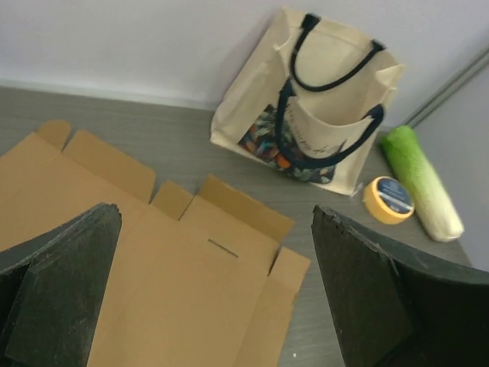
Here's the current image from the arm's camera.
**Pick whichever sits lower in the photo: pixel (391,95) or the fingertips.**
The fingertips.

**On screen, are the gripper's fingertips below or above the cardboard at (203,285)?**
Above.

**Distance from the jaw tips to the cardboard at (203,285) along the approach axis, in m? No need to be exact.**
About 0.12m.

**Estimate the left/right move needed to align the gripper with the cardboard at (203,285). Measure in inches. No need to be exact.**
Left by 1in.

